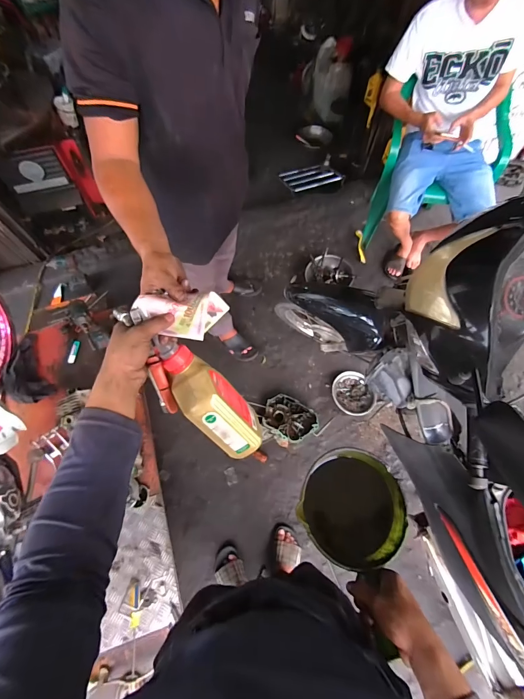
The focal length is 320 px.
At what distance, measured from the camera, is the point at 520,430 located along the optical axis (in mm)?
383

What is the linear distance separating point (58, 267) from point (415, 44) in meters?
1.867

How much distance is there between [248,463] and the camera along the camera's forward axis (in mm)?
1420

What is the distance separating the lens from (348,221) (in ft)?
6.618

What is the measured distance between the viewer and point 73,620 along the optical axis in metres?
0.310

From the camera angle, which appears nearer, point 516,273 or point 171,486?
point 516,273

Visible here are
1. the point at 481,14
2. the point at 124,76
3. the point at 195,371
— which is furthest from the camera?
the point at 481,14

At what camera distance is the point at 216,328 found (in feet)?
5.302

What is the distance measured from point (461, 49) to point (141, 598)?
233.3cm

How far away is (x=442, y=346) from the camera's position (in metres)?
0.621

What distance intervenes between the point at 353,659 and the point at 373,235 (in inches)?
72.89

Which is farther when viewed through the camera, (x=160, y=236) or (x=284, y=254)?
(x=284, y=254)

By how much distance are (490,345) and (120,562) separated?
4.287ft

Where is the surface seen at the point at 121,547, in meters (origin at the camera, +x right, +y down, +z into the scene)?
(-0.504, 0.710, 1.163)

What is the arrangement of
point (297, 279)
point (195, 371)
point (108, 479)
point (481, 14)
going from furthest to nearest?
point (297, 279), point (481, 14), point (195, 371), point (108, 479)

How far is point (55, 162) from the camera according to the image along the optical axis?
183.7 cm

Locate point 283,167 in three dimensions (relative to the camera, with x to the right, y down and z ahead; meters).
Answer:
(0.168, -1.381, 2.420)

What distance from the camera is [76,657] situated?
0.976 feet

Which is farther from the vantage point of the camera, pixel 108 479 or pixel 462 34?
pixel 462 34

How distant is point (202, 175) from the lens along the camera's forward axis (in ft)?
2.526

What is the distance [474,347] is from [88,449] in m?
0.612

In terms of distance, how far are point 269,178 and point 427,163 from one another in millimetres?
1178

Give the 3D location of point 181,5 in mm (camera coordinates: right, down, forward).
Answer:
(-134, -579, 536)
